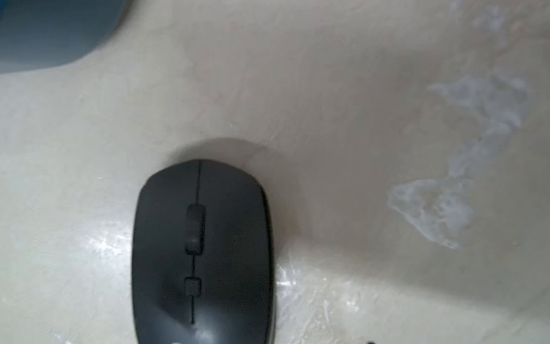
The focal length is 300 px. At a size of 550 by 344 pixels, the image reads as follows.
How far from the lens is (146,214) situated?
10.9cm

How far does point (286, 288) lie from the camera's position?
0.135 metres

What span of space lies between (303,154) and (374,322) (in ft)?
0.248

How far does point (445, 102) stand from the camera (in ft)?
0.402

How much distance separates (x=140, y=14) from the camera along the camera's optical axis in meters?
0.118

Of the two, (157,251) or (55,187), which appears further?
(55,187)

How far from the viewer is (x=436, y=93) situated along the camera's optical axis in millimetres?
122

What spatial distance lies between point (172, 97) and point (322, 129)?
0.203 ft

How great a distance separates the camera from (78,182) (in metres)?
0.129

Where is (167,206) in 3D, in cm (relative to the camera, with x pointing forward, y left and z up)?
(10.9, 4.1, -1.2)

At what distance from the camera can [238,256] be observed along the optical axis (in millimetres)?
108

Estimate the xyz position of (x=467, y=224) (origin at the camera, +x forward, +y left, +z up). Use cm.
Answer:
(12.9, -7.2, -1.9)

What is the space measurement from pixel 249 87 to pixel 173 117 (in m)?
0.034

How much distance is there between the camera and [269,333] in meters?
0.112

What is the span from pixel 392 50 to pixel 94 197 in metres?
0.136

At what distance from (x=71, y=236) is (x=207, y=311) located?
0.083 meters

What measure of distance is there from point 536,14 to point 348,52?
0.057 m

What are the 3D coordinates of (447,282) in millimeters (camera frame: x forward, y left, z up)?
(133, -68, -42)

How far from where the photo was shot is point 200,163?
0.112 m

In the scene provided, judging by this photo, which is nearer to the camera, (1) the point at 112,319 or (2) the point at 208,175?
(2) the point at 208,175
